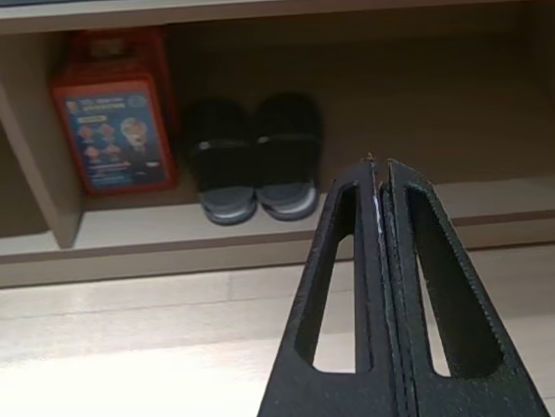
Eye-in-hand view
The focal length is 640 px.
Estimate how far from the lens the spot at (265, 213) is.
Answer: Roughly 36.6 in.
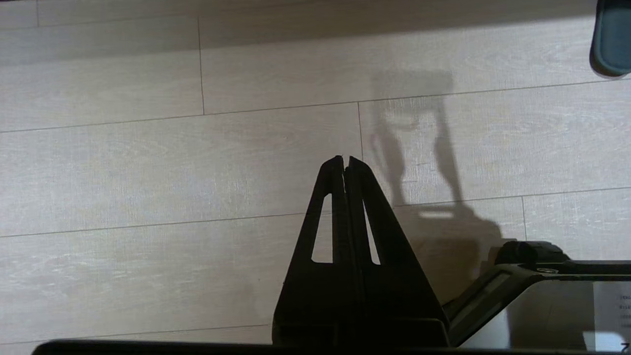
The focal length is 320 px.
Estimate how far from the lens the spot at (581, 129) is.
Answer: Roughly 22.7 in.
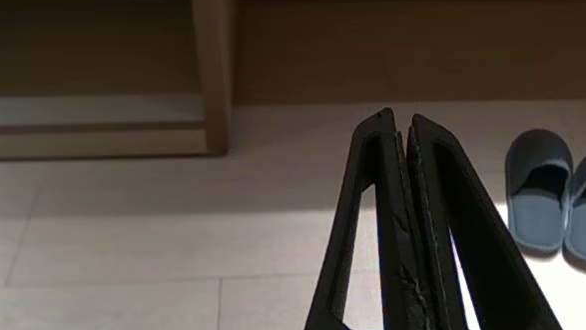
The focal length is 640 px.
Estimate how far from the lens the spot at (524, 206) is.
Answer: Roughly 38.7 in.
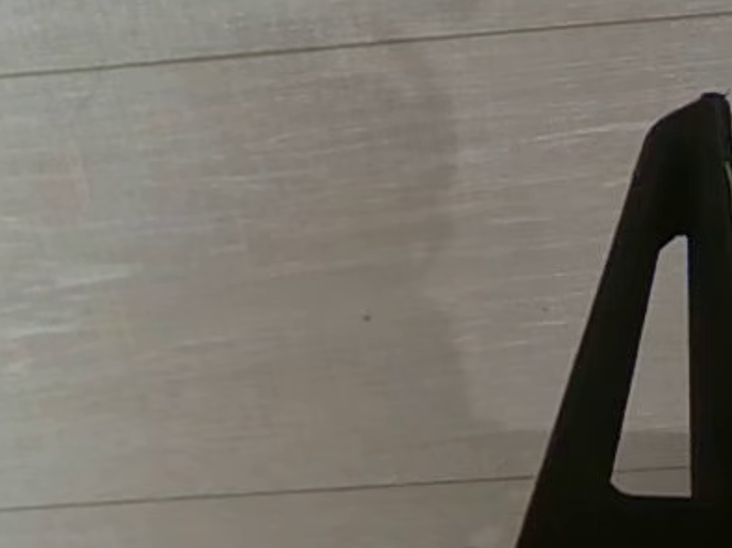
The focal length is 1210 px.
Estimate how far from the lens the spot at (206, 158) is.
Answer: Roughly 18.9 in.
